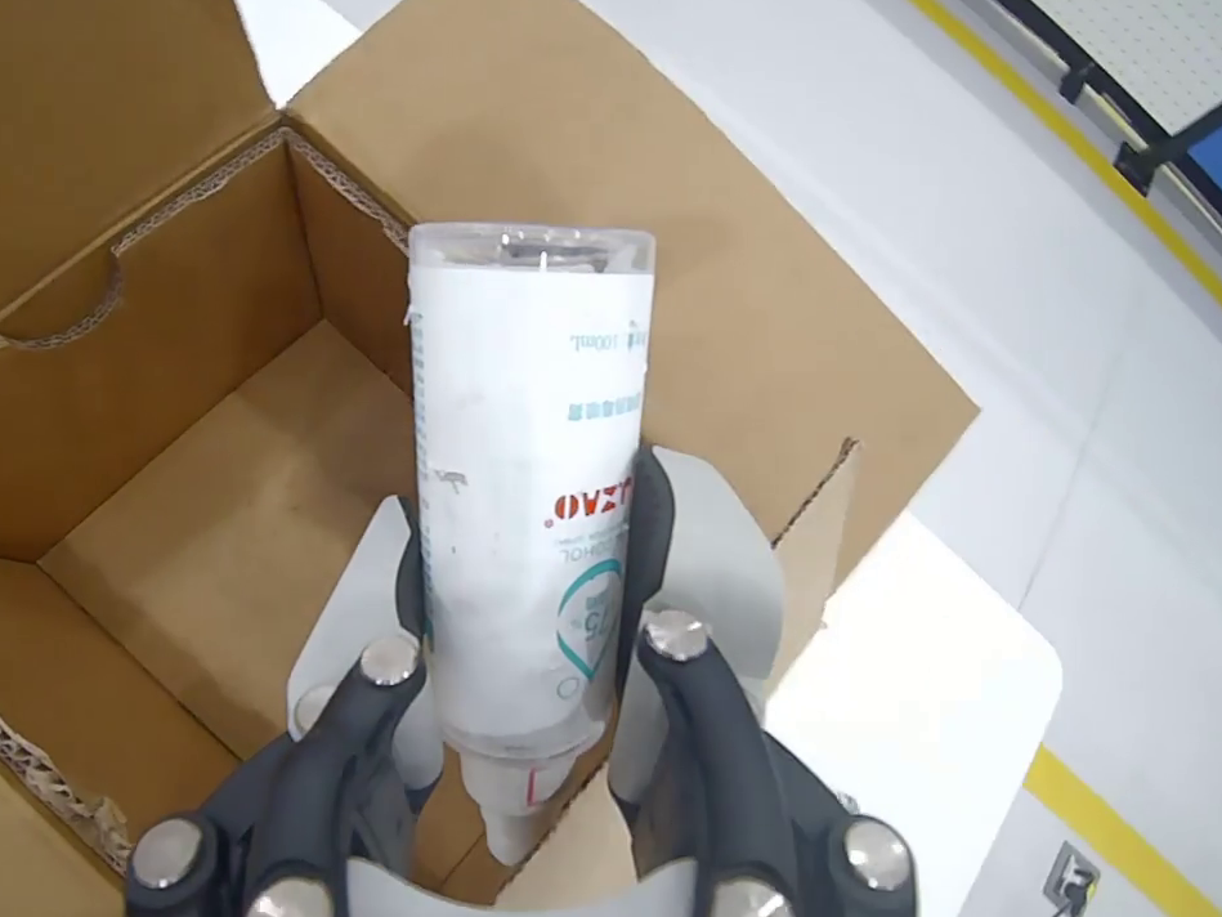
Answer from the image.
Side to side, the width of the white labelled plastic bottle is about 1.4 in.
Comparing the white counter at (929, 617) and the white labelled plastic bottle, the more distant object is the white counter.
